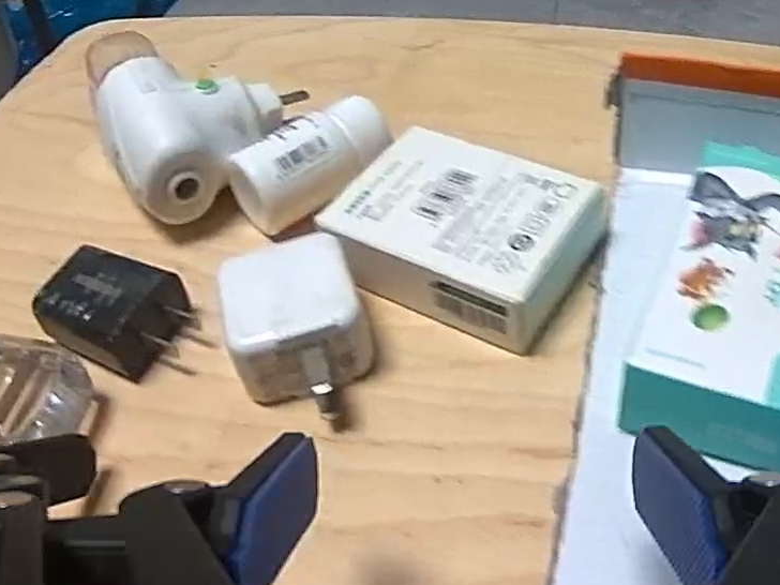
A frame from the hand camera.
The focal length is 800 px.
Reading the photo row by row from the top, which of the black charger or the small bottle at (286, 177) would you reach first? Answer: the small bottle
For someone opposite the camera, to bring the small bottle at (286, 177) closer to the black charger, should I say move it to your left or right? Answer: right
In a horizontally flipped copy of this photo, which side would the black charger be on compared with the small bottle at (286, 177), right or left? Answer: right
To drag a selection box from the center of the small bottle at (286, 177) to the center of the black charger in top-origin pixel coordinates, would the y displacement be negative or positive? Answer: positive
